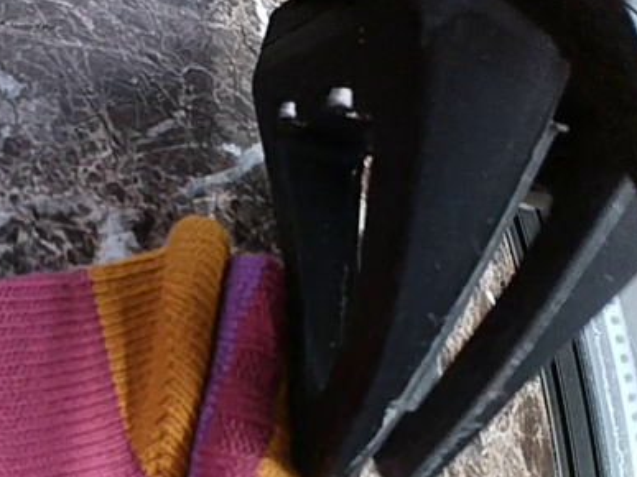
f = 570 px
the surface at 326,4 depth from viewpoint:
3.8 inches
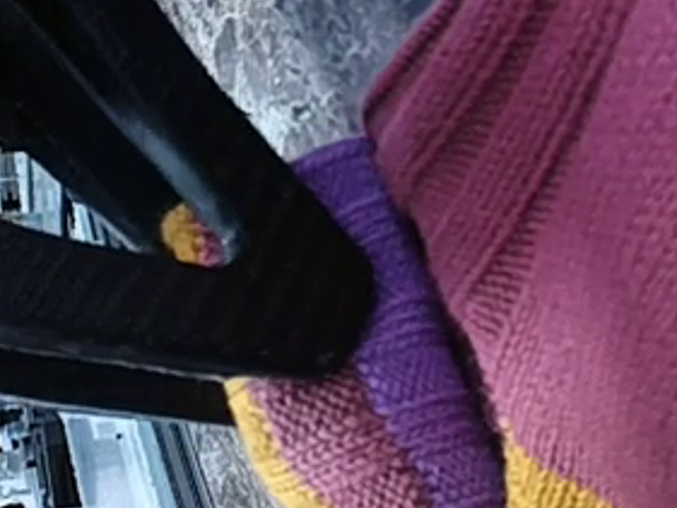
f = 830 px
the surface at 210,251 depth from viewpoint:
3.5 inches
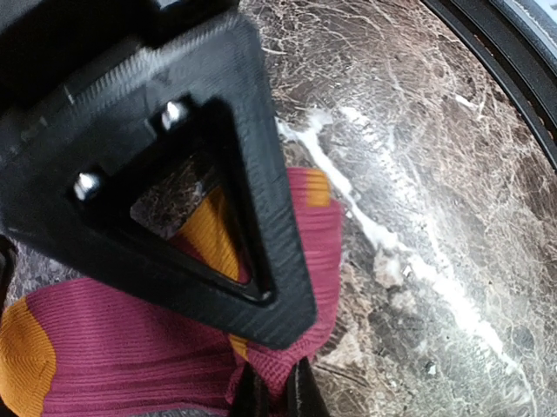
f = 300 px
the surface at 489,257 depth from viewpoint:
3.8 inches
